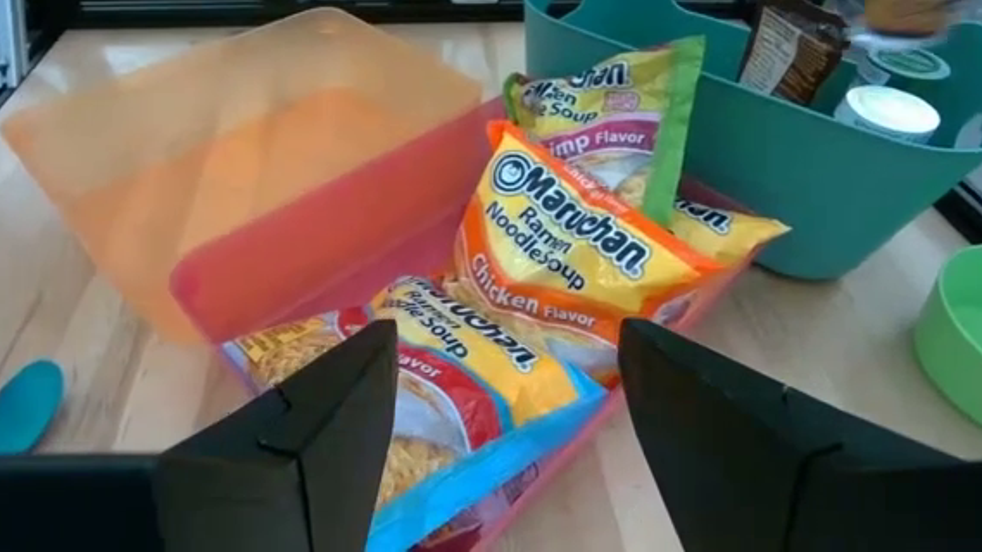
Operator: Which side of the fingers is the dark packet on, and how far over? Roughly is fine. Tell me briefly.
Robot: Just about 22 cm to the right.
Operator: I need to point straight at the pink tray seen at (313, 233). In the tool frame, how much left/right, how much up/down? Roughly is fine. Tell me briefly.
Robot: Shift 9 cm to the left and 5 cm down.
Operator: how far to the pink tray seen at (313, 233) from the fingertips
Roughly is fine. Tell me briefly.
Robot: I estimate 22 cm.
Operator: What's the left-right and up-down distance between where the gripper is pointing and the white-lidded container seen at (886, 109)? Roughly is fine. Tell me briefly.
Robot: Translate 22 cm to the right and 2 cm up.
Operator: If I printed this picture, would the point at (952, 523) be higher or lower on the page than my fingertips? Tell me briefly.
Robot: The point at (952, 523) is lower in the picture.
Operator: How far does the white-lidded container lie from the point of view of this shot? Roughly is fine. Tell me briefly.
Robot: Somewhere near 29 cm.
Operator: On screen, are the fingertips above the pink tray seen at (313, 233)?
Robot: No.
